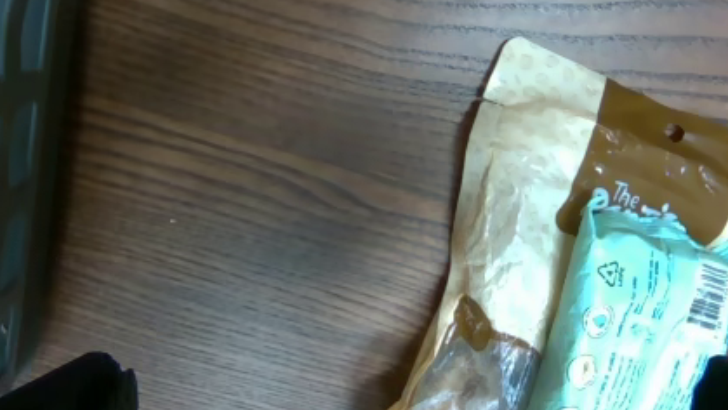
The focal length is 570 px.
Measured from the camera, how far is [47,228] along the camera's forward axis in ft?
0.77

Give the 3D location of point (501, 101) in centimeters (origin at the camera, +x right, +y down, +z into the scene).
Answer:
(5.3, -4.0, 21.5)

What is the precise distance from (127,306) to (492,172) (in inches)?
6.63

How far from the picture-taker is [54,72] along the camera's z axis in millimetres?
194

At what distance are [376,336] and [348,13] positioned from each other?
139mm

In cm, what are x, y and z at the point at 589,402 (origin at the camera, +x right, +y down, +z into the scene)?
(8.1, 7.1, 20.0)

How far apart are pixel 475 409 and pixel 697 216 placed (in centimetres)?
11.7

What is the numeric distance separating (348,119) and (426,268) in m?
0.07

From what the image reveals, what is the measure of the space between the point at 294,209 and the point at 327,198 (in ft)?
0.05

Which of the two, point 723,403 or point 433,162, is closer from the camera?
point 723,403

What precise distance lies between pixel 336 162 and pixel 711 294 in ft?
0.50

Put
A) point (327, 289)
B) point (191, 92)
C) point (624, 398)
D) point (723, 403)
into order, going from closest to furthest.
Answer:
1. point (723, 403)
2. point (624, 398)
3. point (191, 92)
4. point (327, 289)

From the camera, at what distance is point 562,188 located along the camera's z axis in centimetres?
20.8

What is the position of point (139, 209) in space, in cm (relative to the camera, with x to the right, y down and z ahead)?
(-9.3, 0.2, 24.1)

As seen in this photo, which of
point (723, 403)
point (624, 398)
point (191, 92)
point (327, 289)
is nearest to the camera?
point (723, 403)

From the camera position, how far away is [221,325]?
0.26 metres

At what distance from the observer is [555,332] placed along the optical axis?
20.5 cm

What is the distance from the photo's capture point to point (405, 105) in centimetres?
22.4

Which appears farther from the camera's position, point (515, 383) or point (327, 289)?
point (327, 289)

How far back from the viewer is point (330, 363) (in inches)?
10.25

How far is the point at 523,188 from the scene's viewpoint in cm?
20.8

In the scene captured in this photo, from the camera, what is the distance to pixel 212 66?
222 millimetres

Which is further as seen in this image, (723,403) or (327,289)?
(327,289)
